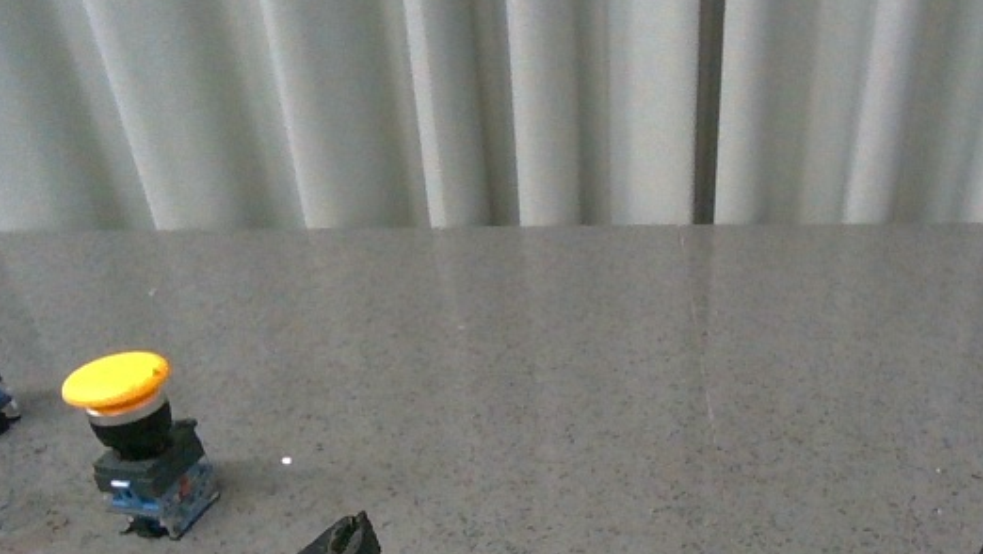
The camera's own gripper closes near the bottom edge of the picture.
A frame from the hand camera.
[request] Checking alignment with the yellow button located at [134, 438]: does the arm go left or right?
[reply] That's left.
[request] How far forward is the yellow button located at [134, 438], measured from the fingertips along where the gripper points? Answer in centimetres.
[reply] I'd say 17.9 cm.
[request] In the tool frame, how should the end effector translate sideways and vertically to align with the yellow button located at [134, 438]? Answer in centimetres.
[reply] It's 20.3 cm left and 11.4 cm down.
